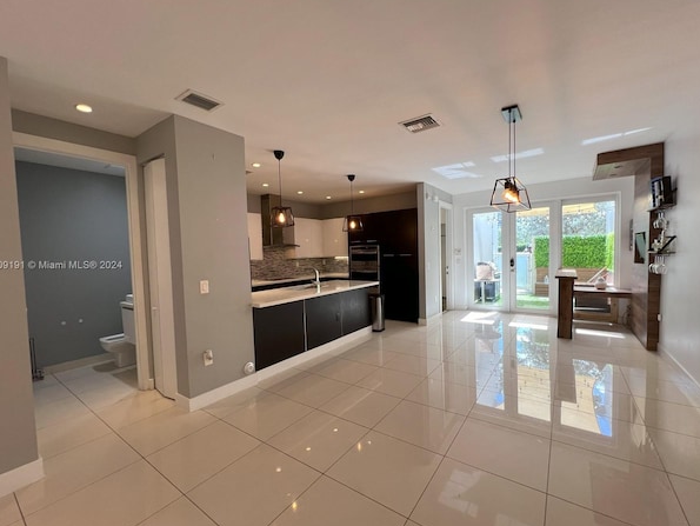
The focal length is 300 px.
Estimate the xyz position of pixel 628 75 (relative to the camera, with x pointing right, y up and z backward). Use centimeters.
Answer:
(218, 146, -237)

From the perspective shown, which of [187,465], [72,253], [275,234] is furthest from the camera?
[275,234]

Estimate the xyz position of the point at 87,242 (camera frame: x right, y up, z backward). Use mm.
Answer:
(-3803, 284, -4321)

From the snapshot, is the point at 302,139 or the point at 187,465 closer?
the point at 187,465

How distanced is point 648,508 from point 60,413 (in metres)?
4.62

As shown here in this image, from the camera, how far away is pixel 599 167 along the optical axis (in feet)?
15.1

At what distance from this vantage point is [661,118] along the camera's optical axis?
3.19m

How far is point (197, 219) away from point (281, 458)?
222 cm

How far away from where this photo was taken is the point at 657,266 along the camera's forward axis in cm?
386

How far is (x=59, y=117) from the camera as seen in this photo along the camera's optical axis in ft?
8.80

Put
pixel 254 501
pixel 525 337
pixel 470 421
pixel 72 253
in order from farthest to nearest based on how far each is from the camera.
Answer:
pixel 525 337
pixel 72 253
pixel 470 421
pixel 254 501

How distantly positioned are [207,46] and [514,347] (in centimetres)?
498

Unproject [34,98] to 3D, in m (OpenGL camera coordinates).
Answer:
(-2.50, 1.30, -2.38)

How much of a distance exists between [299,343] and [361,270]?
10.1 ft

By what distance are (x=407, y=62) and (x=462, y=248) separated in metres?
5.91

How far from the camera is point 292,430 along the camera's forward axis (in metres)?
2.48

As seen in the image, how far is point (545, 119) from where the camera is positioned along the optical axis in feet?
10.3

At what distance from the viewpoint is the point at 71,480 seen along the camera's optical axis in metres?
1.98

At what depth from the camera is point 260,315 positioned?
3.52m

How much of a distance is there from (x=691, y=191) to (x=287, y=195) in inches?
249

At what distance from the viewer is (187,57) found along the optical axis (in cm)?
198

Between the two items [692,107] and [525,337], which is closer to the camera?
[692,107]

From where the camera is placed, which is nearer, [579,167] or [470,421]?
[470,421]
